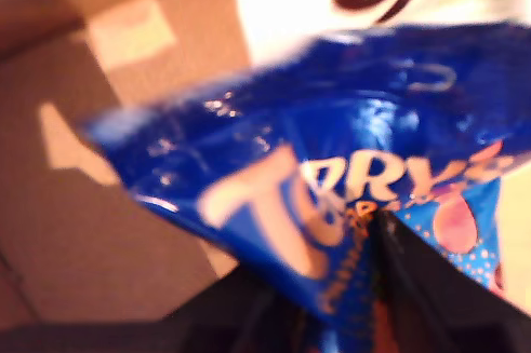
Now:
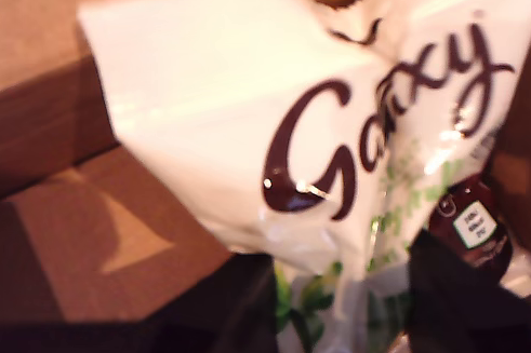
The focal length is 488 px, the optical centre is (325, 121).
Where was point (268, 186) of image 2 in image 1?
moved
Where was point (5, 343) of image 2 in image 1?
on the gripper
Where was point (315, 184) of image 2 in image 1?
moved
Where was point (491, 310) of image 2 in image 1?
on the gripper
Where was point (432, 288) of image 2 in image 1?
on the gripper
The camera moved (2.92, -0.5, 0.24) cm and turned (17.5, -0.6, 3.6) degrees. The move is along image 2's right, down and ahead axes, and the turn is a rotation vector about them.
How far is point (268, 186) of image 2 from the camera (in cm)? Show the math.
Match in image 1: it moved, so can't triangulate
Depth by eye ~ 8.7 cm
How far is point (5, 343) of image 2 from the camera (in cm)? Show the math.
Match in image 1: it moves with the camera, so can't triangulate
Depth by eye ~ 5.6 cm
